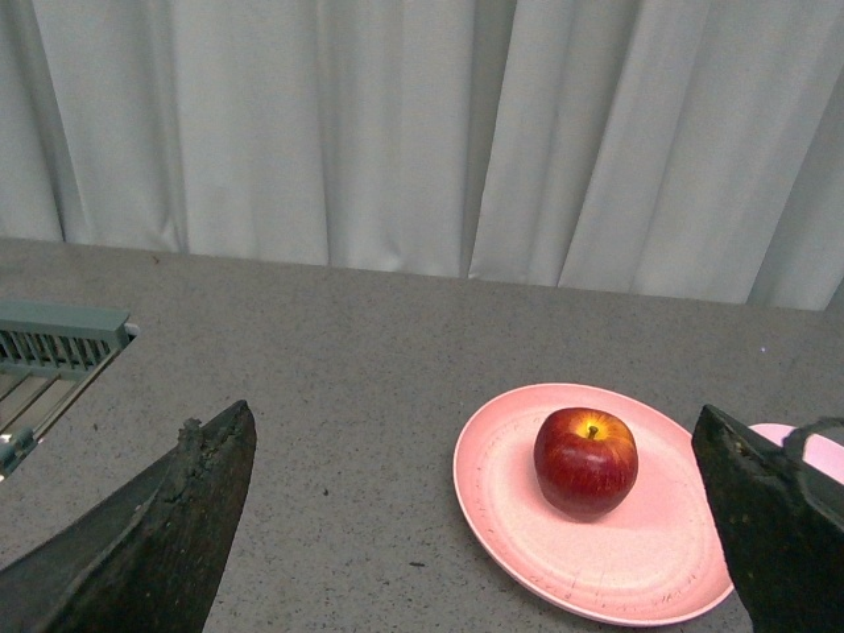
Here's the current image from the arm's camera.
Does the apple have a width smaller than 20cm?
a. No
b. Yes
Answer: b
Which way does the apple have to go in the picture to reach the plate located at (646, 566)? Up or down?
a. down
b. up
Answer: a
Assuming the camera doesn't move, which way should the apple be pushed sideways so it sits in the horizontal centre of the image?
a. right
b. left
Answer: b
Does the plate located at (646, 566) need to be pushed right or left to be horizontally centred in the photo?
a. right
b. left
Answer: b
